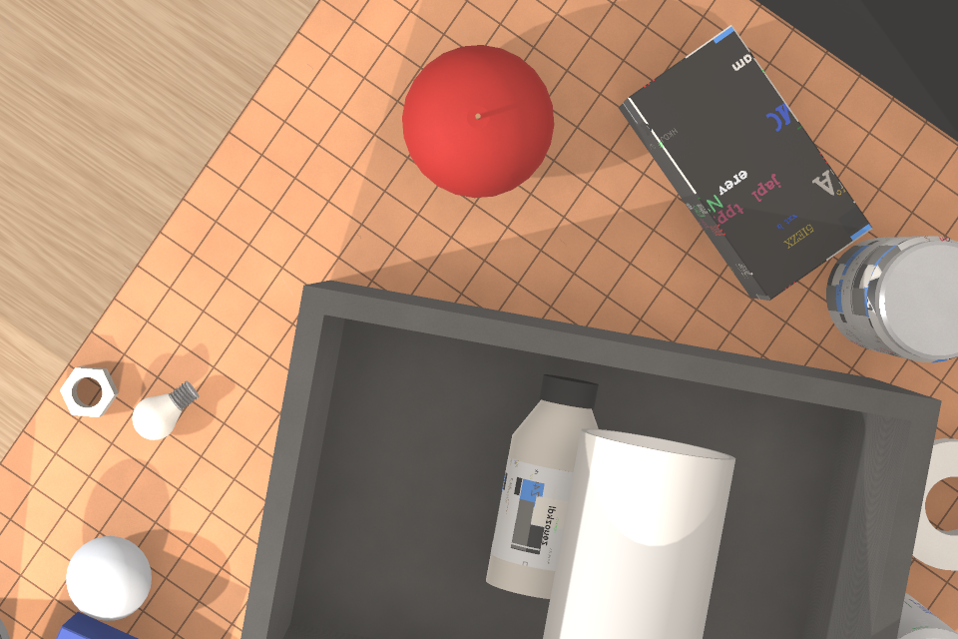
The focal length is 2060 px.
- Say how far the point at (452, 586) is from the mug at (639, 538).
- 15.0 cm
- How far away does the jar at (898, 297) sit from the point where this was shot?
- 97.8 cm
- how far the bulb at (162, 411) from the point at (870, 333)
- 37.5 cm
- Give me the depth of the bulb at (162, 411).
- 110.3 cm
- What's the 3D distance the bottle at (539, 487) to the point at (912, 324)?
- 21.6 cm
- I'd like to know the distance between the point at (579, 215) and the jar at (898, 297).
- 20.8 cm
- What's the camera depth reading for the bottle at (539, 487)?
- 107.3 cm
